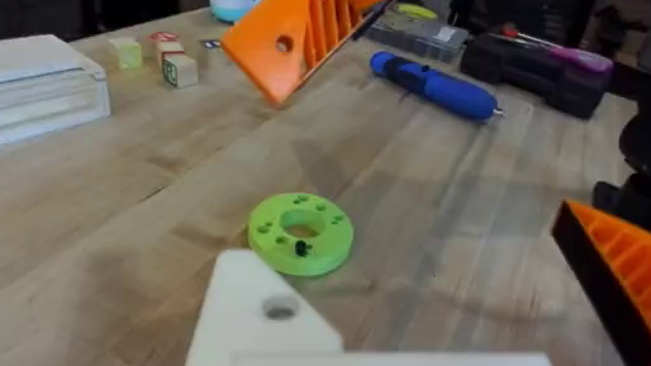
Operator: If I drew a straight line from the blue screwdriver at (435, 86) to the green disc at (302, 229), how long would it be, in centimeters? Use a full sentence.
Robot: The 3D distance between the blue screwdriver at (435, 86) and the green disc at (302, 229) comes to 36.1 centimeters.
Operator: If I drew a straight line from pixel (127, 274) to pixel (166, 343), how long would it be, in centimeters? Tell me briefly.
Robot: The 3D distance between pixel (127, 274) and pixel (166, 343) comes to 7.0 centimeters.
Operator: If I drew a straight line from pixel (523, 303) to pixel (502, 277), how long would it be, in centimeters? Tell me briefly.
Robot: The 3D distance between pixel (523, 303) and pixel (502, 277) comes to 2.9 centimeters.
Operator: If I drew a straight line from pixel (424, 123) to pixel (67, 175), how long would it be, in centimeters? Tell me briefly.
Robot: The 3D distance between pixel (424, 123) and pixel (67, 175) comes to 42.3 centimeters.
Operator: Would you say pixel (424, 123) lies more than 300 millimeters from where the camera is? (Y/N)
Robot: Y
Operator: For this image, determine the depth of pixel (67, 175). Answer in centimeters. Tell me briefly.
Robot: The camera sees pixel (67, 175) at a depth of 42.2 centimeters.
